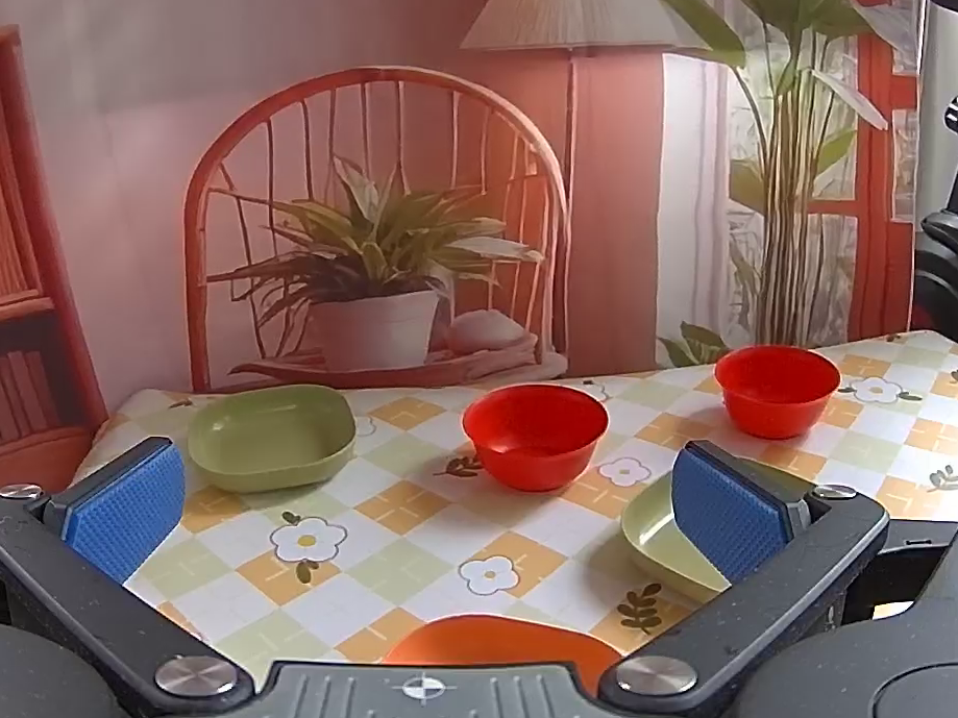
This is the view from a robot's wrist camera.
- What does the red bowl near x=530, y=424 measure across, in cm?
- 11.0 cm.
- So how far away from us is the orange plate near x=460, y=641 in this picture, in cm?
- 42.6 cm.
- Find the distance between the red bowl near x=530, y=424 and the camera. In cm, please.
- 66.6 cm.
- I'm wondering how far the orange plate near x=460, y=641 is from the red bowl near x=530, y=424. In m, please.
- 0.264 m.
